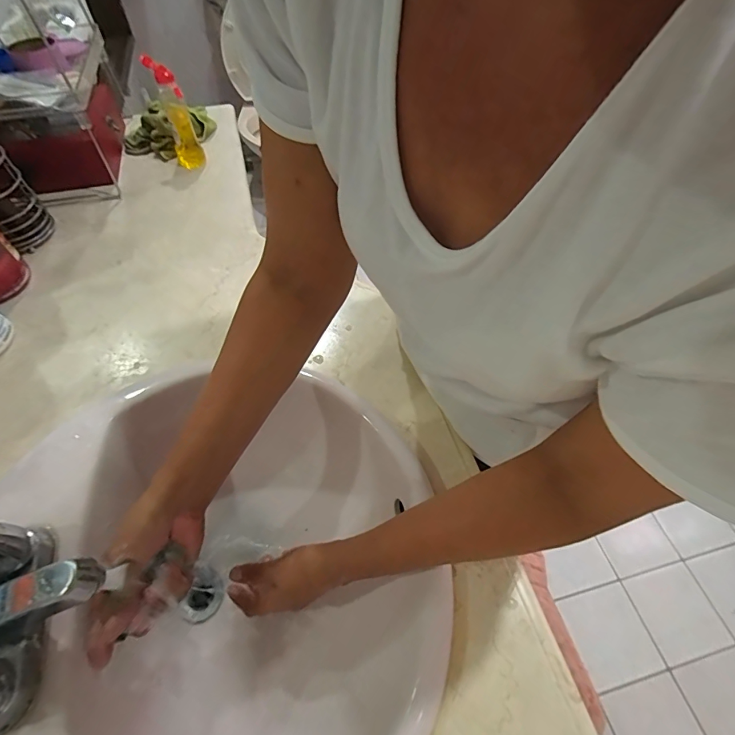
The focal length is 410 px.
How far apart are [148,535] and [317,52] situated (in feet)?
1.255

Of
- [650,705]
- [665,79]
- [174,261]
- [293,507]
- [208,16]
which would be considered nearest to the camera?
[665,79]

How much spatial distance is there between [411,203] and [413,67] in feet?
0.188

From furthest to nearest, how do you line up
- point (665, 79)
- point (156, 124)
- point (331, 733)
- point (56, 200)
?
1. point (156, 124)
2. point (56, 200)
3. point (331, 733)
4. point (665, 79)

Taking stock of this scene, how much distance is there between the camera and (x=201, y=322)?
0.576 meters

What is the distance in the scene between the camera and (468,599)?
37.9cm

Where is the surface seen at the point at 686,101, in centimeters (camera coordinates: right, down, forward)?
(8.7, -7.2, 11.1)

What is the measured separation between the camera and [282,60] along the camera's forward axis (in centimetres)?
22.6

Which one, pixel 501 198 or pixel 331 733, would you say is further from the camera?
pixel 331 733

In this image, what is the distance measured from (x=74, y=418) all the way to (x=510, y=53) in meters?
0.534

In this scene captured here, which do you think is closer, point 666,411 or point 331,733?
point 666,411

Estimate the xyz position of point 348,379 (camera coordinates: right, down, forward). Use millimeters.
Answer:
(-23, 16, 516)

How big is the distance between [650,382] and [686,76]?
0.113m

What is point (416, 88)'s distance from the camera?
0.576 ft

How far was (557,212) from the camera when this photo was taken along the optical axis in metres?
0.150

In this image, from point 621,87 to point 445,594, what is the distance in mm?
379

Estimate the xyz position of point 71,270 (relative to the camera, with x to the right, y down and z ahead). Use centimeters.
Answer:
(-46.3, -15.2, 63.7)

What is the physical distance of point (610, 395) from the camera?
199 millimetres

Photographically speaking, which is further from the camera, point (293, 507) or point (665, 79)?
point (293, 507)

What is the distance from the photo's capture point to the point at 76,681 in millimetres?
333

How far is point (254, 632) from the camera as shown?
0.459 m

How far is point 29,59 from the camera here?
0.663 metres

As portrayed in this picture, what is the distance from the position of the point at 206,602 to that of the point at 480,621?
31.8 centimetres
